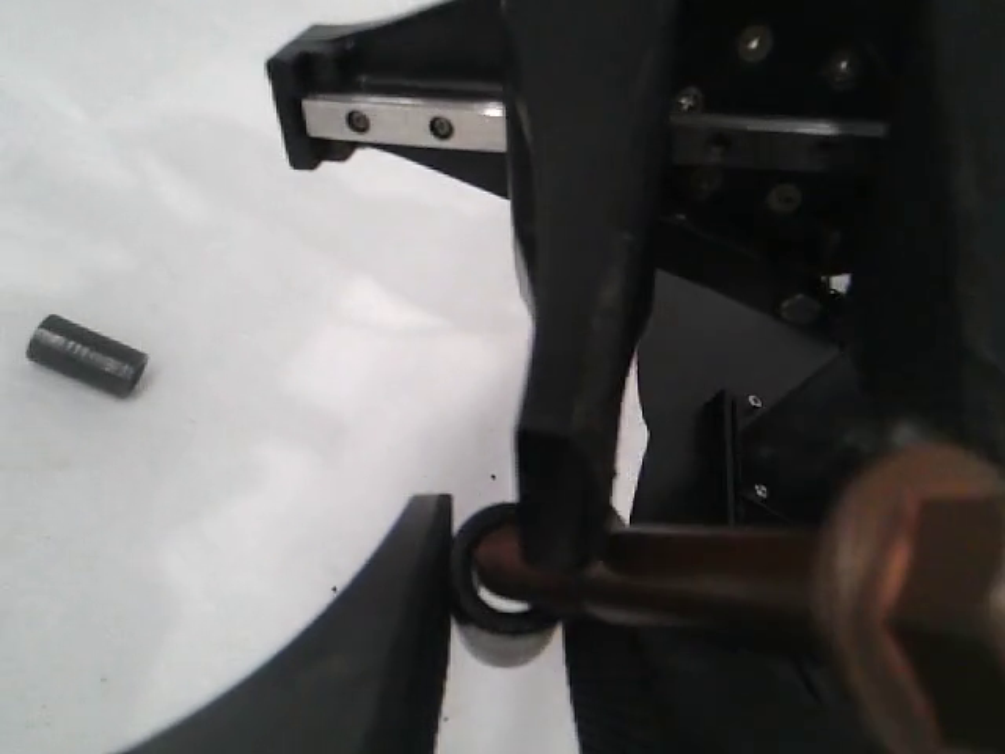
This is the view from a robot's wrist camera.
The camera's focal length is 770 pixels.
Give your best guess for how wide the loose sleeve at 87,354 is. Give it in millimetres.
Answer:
16 millimetres wide.
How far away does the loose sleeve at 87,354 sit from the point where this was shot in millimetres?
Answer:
Approximately 254 millimetres.
